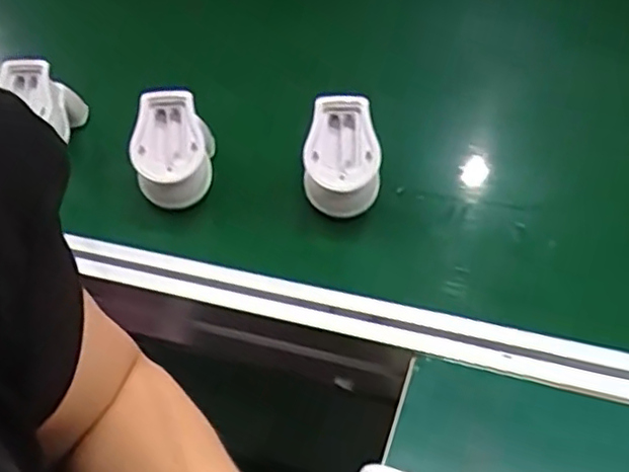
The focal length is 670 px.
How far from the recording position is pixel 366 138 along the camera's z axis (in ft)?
1.798

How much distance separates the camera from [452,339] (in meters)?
0.457

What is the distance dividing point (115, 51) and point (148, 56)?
72 mm

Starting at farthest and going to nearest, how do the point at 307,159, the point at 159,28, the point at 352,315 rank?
the point at 159,28
the point at 307,159
the point at 352,315

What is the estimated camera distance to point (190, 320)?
529mm

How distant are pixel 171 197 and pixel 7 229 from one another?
1.063ft

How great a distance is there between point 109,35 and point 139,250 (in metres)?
0.884

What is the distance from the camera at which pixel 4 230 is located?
0.254 meters

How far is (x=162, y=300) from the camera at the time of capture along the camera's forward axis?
528 mm

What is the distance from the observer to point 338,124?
1.848ft

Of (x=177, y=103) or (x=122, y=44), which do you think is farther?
(x=122, y=44)

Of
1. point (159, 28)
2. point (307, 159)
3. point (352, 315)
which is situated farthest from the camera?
point (159, 28)

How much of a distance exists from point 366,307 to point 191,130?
0.712 feet

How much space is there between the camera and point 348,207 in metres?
0.549

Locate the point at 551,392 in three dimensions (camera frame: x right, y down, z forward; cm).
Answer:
(15.4, 10.2, 43.6)

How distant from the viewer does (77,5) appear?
4.306 ft

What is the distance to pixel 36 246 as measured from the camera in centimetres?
27.3

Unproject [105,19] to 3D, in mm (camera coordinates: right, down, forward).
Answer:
(-401, -416, 1288)

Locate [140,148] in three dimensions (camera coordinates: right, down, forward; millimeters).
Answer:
(-147, -74, 563)

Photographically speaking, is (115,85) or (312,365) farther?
(115,85)

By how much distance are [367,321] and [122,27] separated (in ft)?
3.307

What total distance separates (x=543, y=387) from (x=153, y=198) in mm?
354

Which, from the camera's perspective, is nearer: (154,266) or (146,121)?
(154,266)
